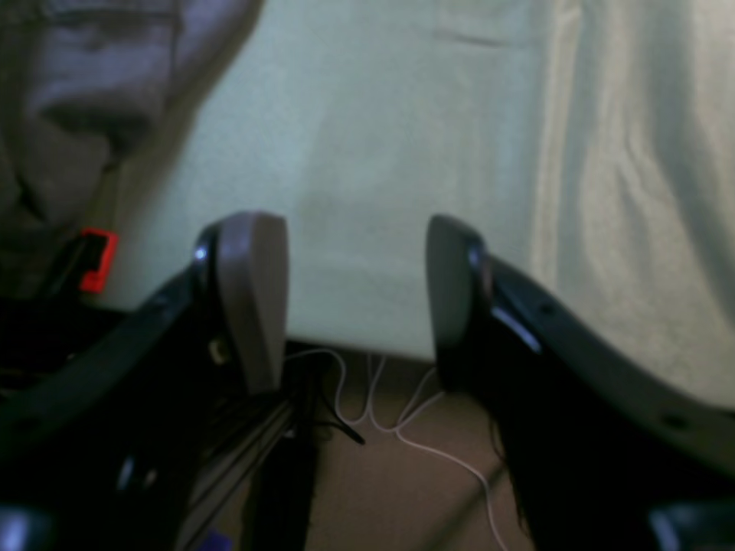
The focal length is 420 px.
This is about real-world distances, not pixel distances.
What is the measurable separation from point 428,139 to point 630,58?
12.2cm

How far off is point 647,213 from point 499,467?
2.725 ft

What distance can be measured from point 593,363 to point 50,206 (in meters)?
0.244

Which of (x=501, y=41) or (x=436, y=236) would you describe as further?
(x=501, y=41)

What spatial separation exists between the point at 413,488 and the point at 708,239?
2.726 ft

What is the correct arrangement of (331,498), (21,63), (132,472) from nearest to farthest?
(132,472)
(21,63)
(331,498)

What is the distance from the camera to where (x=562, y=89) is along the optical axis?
0.234 metres

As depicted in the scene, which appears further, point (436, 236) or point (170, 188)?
point (170, 188)

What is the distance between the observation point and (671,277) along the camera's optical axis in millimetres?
223

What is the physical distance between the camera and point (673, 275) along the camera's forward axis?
0.731 ft

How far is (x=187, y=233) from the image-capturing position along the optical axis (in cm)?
22.5

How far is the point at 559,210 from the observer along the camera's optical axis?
227mm

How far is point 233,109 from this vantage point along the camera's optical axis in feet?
0.761

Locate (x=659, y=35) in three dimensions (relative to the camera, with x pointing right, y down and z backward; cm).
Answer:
(16.3, -13.5, -23.8)

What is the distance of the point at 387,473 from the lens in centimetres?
90.3

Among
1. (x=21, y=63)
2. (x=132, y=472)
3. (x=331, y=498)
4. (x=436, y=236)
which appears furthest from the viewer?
(x=331, y=498)

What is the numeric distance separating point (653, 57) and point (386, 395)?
79.6cm

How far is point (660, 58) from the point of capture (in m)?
0.236

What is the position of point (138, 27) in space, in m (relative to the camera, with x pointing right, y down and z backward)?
(-0.123, -0.133, -0.220)

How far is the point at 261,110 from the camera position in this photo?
23.2cm

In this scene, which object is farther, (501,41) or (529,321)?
(501,41)

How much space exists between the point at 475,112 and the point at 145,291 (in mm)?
205

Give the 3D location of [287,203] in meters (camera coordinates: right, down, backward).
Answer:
(-0.044, -0.039, -0.227)
